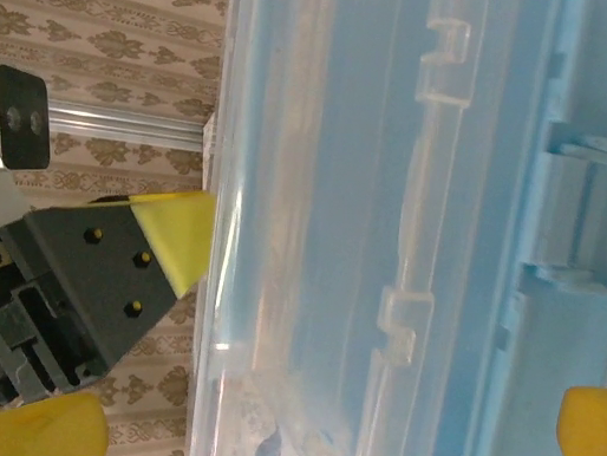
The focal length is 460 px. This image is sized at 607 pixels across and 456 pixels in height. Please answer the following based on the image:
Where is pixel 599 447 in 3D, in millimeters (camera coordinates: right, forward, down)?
(53, 78, 39)

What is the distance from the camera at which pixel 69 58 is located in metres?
0.673

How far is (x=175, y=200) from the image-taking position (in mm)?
161

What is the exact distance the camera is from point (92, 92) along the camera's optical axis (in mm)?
771

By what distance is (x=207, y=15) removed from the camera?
587 millimetres

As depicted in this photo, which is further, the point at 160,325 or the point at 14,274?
the point at 160,325

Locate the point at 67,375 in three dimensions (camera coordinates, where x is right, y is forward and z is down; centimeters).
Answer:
(-8.2, 16.3, 5.1)

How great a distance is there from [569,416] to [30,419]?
0.327 feet

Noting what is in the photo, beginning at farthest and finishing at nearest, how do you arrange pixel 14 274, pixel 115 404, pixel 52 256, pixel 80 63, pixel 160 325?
pixel 160 325, pixel 115 404, pixel 80 63, pixel 14 274, pixel 52 256

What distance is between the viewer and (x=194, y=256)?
0.542 ft

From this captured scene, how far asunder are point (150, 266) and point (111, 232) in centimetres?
1.7

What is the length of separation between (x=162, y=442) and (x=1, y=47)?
64.9 cm

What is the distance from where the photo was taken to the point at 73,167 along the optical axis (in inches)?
31.93

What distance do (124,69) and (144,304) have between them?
2.108 ft

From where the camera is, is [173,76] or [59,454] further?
[173,76]

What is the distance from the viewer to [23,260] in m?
0.156

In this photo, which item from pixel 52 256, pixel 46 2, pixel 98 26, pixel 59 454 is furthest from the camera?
pixel 98 26

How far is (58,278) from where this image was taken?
0.155 metres

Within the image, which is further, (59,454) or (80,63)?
(80,63)

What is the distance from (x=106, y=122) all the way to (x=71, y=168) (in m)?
0.100

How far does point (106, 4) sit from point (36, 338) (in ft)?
1.718

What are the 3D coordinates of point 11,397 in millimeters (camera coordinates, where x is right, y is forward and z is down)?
(-127, 204, 74)

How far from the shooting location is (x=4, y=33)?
61.7cm
